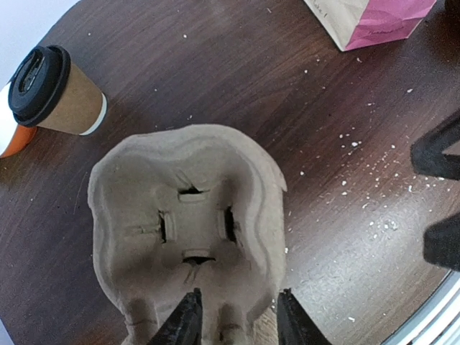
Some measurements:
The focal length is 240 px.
Name the horizontal side of the pink-and-white paper bag seen at (355, 23), as seen in the picture, where the gripper is.
left
i want the pink-and-white paper bag seen at (355, 23) where the cup seen at (52, 96) is. how far left/right, up/down and forward/back in camera terms? Use inches. Use signs: + is right and up and forward.
-11.0, -2.9, -0.5
